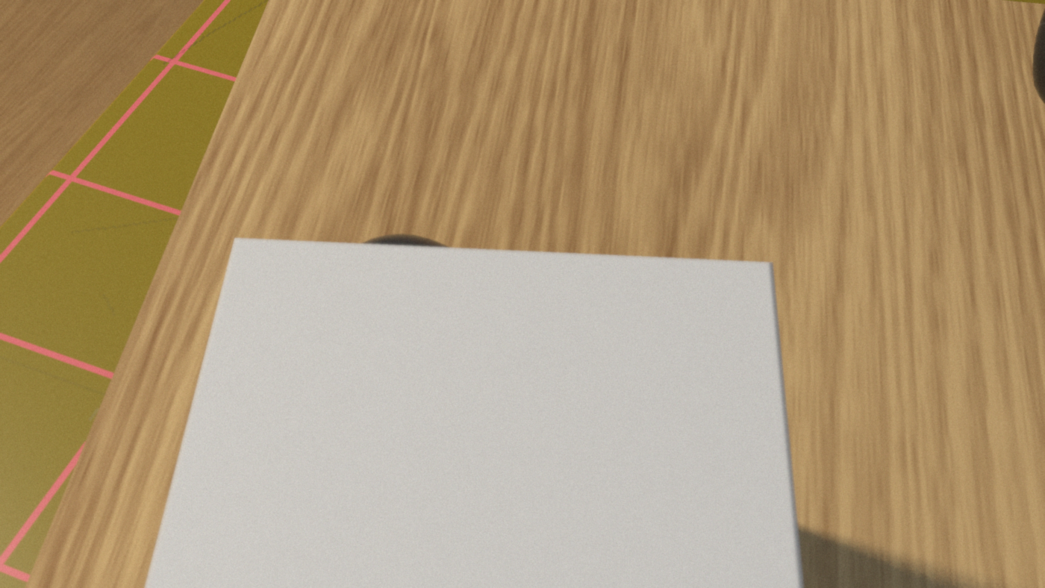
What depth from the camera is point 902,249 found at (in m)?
0.334

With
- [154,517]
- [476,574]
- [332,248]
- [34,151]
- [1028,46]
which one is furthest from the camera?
[34,151]

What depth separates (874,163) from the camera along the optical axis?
0.354 metres

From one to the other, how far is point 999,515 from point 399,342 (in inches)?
5.74

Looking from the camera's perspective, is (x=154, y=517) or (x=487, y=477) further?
(x=154, y=517)

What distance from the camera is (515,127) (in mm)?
362

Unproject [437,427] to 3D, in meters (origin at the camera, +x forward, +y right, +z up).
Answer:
(0.205, -0.013, -0.021)

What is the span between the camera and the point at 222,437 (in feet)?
0.666

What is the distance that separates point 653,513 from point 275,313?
0.070m

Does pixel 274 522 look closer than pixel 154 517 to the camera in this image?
Yes

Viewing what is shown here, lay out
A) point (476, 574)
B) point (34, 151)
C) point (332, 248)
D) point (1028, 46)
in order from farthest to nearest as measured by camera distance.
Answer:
point (34, 151) → point (1028, 46) → point (332, 248) → point (476, 574)

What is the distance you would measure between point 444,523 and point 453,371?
0.027 m

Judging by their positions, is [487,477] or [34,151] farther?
[34,151]

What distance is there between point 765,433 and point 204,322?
159 mm

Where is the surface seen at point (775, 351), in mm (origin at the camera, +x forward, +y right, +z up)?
(215, 41, -9)

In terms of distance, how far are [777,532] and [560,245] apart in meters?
0.150

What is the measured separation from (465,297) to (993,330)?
15.6 centimetres

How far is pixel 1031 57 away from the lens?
383 mm

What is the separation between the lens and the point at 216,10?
39.4 centimetres

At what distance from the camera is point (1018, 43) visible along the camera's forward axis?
0.387 meters

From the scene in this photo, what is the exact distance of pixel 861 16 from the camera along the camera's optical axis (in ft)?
1.294

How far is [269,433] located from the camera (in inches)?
8.01

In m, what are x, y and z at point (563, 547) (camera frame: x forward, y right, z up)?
(0.191, 0.006, -0.036)
